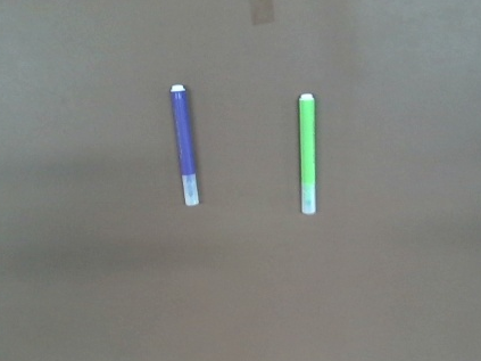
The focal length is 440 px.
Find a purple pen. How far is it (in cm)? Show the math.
Position in the image: (180, 99)
Edges: (178, 84), (192, 205)
Size in the image = √((192 - 178)² + (205 - 84)²) = 122 px
True size ≈ 13.5 cm
Distance from the camera = focal length · true size / size in the image = 440 · 13.5 / 122 = 48.7 cm
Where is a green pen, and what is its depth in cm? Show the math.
Position in the image: (306, 105)
Edges: (306, 93), (308, 214)
Size in the image = √((308 - 306)² + (214 - 93)²) = 121 px
True size ≈ 13.4 cm
Distance from the camera = focal length · true size / size in the image = 440 · 13.4 / 121 = 48.7 cm
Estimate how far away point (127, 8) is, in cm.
45.2
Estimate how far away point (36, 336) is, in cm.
57.6
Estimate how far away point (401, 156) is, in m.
0.494
